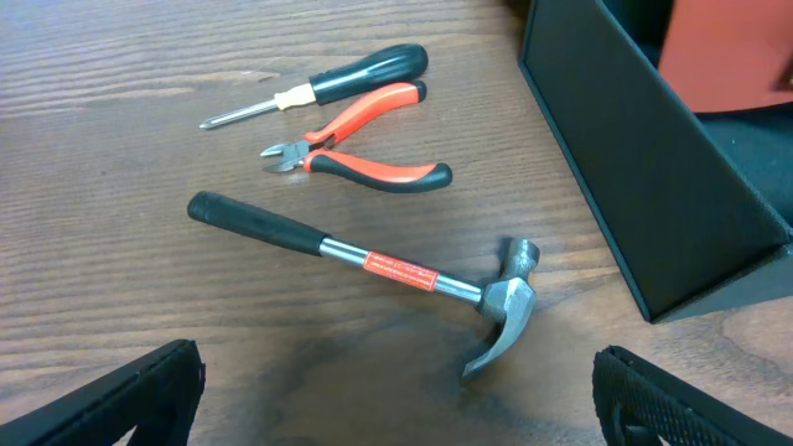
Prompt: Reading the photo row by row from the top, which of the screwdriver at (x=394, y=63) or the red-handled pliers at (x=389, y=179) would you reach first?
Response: the screwdriver

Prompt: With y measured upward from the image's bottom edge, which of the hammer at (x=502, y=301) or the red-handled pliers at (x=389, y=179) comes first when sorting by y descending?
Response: the red-handled pliers

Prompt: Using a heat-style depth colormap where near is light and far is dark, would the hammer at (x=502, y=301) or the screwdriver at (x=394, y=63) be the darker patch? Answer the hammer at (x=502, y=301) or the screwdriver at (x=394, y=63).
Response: the screwdriver

